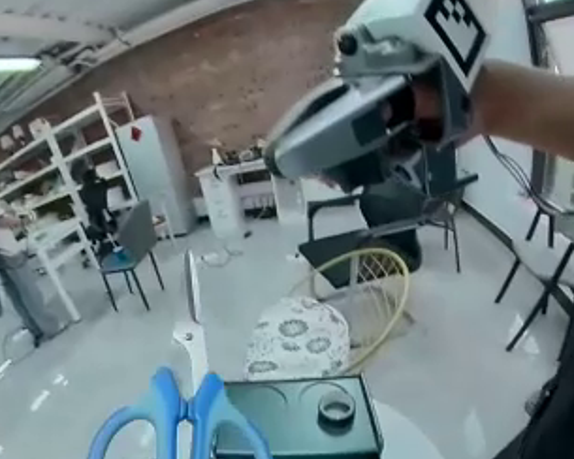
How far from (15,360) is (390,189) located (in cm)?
310.8

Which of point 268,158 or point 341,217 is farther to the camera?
point 341,217

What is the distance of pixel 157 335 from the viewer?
70.84 inches

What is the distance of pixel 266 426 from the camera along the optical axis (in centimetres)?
38.2

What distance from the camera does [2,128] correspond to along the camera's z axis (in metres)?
3.566

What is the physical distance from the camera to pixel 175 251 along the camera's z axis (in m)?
3.340

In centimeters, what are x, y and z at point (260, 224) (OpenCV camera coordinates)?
(-33.4, -6.6, 384.7)

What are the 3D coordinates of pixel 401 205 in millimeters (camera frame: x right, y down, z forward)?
(609, -139, 1636)

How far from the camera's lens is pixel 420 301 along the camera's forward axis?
2002 millimetres

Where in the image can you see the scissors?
(183, 422)

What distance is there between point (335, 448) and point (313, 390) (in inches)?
4.50

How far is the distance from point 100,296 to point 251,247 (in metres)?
1.721

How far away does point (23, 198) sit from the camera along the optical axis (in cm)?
369.4

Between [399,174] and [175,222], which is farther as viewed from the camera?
[175,222]

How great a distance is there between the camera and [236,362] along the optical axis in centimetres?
154.5

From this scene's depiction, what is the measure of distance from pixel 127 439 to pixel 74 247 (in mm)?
1959

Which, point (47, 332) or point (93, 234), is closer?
point (47, 332)

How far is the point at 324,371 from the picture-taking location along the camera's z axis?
0.849 meters
